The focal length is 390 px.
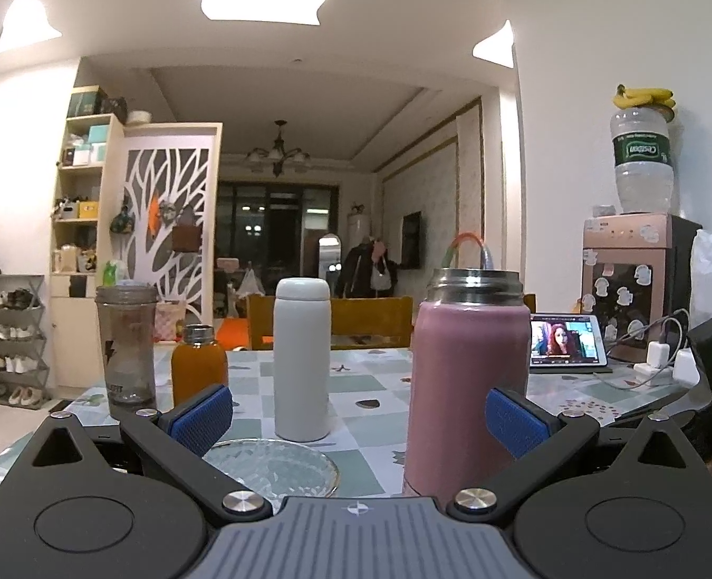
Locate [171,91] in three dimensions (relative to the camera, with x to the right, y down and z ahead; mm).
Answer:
(-2037, -2176, 3622)

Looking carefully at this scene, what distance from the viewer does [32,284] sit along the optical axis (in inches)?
87.78

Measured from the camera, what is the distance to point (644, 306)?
2.591 feet

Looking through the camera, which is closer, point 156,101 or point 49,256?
point 49,256

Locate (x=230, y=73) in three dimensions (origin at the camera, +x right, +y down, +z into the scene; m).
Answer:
(-1.254, -2.151, 3.391)

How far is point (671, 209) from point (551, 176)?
649mm

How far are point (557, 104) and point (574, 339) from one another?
3.637 feet

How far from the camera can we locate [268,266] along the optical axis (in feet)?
19.921

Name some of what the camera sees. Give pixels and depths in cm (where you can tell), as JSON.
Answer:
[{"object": "pink bottle", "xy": [467, 383], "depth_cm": 19.7}, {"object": "glass bowl", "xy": [272, 468]}]

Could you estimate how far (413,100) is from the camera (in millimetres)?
4021

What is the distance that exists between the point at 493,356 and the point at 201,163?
318.1 cm

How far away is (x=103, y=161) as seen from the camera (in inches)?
93.85

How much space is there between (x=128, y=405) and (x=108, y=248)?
8.836 feet

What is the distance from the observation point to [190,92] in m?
3.695

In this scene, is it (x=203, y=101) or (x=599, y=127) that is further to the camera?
(x=203, y=101)

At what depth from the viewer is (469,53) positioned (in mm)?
2749

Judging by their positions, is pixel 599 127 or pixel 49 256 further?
pixel 49 256

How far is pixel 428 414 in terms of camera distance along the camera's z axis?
20.8cm
